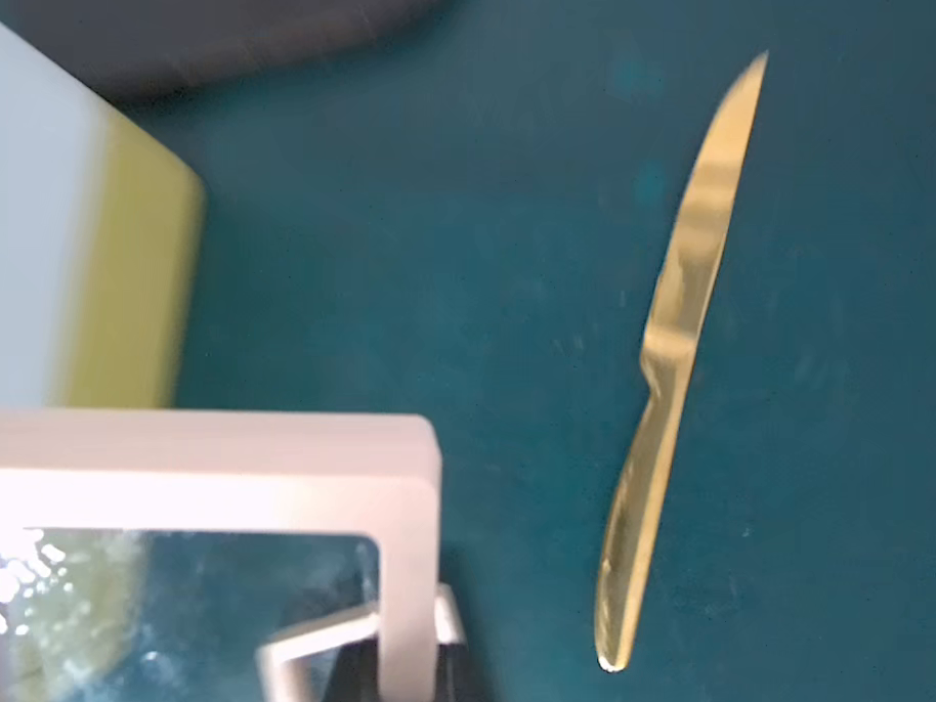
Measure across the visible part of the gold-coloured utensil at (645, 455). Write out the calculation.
Actual size ≈ 20.5 cm
Edge pixels: (599, 659), (730, 89)
Size in the image = √((730 − 599)² + (659 − 89)²) = 585 px
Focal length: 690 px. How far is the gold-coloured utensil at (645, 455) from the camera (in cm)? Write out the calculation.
Distance = focal length × actual size ÷ size in the image = 690 × 20.5 ÷ 585 = 24.2 cm
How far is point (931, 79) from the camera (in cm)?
25.7
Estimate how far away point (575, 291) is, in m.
0.27
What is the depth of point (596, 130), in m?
0.27
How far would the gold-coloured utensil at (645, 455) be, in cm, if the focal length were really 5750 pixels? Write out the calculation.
Distance = focal length × actual size ÷ size in the image = 5750 × 20.5 ÷ 585 = 201.5 cm
